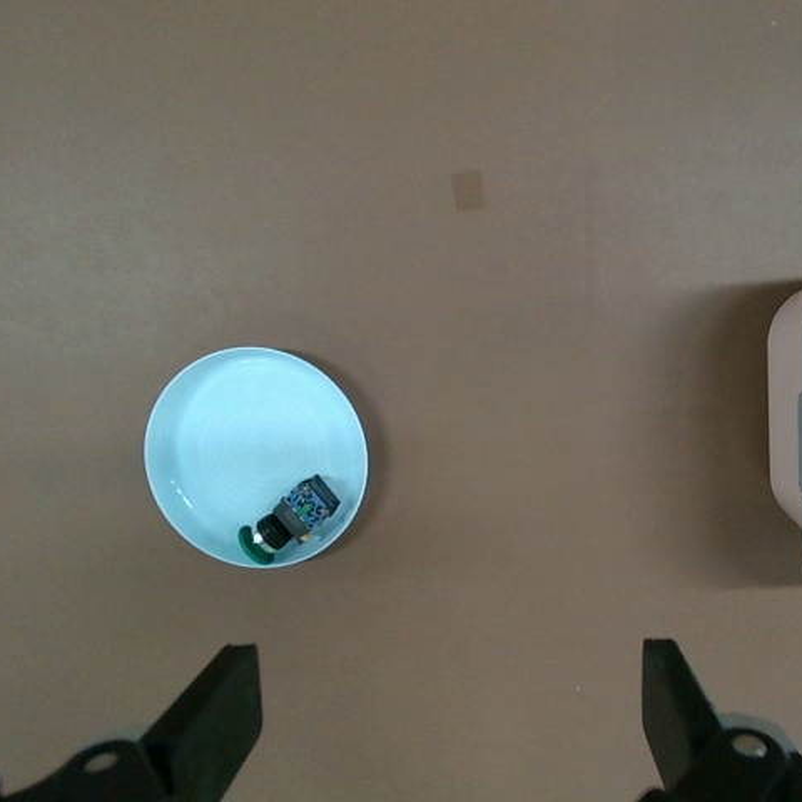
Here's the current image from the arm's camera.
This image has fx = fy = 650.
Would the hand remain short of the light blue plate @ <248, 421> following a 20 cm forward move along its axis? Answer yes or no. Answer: yes
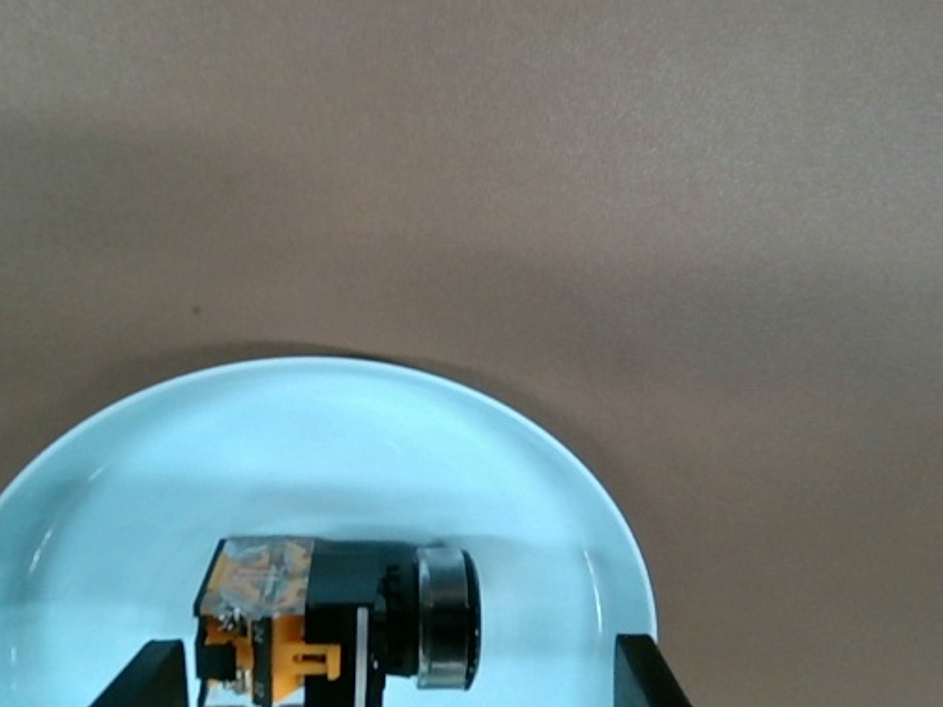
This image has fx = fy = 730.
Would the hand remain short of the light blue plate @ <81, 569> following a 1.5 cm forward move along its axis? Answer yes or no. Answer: yes
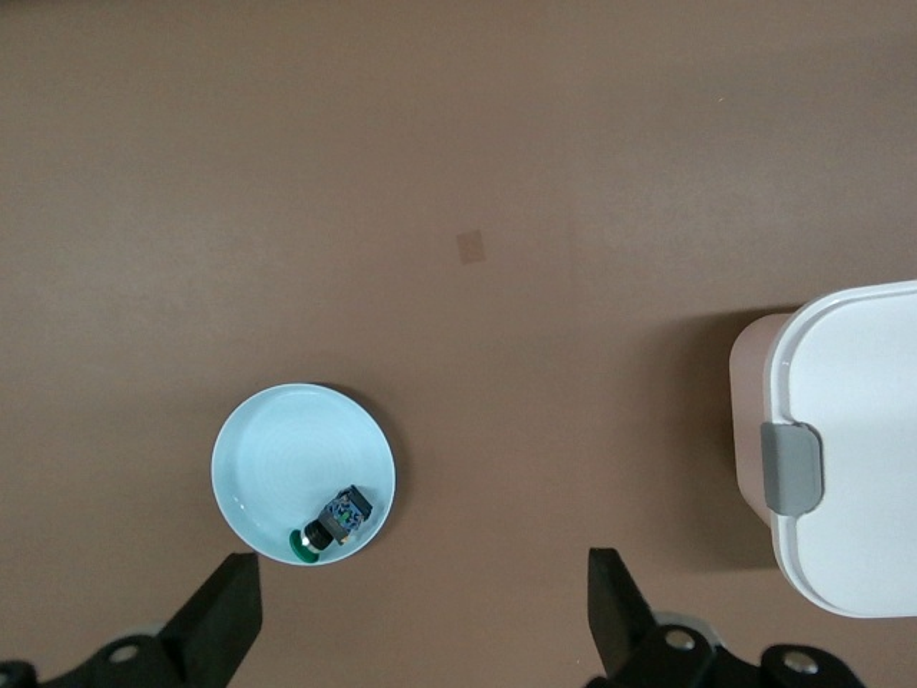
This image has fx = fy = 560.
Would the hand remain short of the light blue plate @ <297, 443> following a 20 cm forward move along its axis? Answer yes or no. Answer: yes
